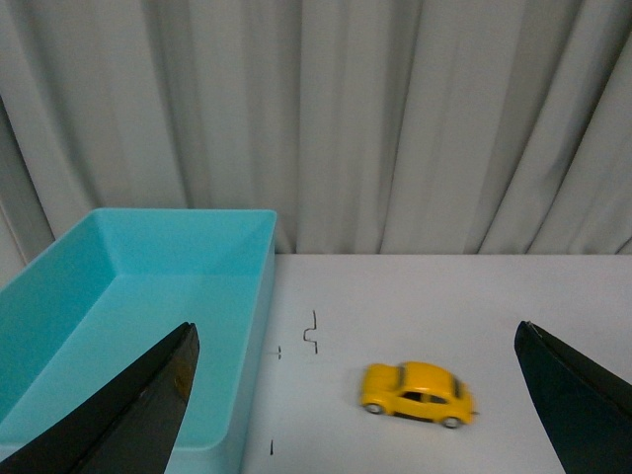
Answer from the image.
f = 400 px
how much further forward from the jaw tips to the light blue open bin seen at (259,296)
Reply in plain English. About 227 mm, forward only.
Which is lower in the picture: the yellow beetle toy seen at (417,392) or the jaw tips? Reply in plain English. In the picture, the yellow beetle toy seen at (417,392) appears lower than the jaw tips.
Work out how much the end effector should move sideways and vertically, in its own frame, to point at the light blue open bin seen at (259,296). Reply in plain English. The gripper should go 63 mm to the left and 167 mm down.
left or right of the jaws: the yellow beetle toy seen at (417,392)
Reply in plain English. Right, that's it.
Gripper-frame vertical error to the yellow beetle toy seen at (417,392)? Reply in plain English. Jog 226 mm down.
